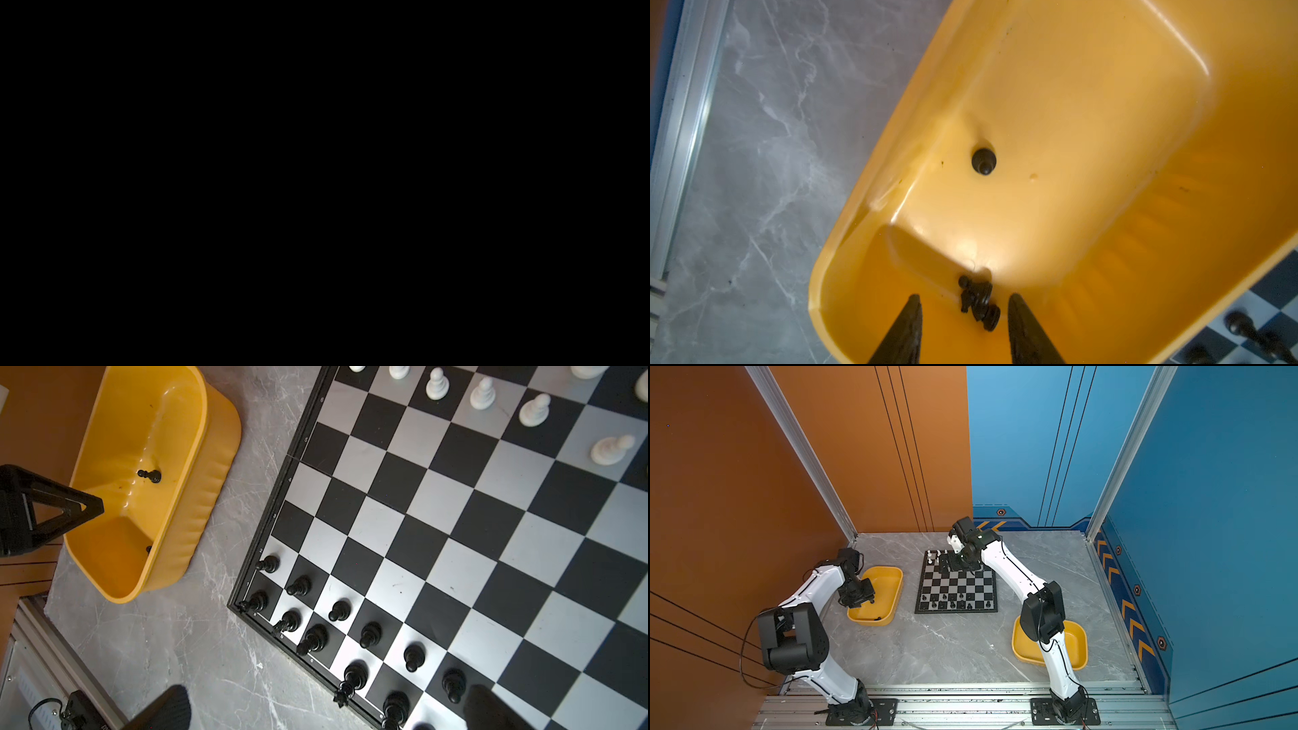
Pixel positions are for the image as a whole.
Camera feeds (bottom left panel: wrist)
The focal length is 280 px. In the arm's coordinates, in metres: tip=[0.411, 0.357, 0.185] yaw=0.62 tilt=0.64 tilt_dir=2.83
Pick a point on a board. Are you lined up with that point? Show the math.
Board: at (456, 537)
Spot straight below the gripper: (397, 610)
Error right in the picture ≈ 0.044 m
Error up in the picture ≈ 0.055 m
Picture right, in the arm's axes = (cos(yaw), sin(yaw)) = (cos(0.62), sin(0.62)) = (0.814, 0.581)
Picture up, in the arm's axes = (-sin(yaw), cos(yaw)) = (-0.581, 0.814)
Move = error right × picture right + error up × picture up = 0.044 × (0.814, 0.581) + 0.055 × (-0.581, 0.814) = (0.004, 0.070) m
Target = tip + move = (0.411, 0.357) + (0.004, 0.070) = (0.415, 0.427) m
Length of the move = √(0.004² + 0.070²) = 0.070 m
Lined up (within 0.02 m)? 0.070 ≥ 0.02, so no
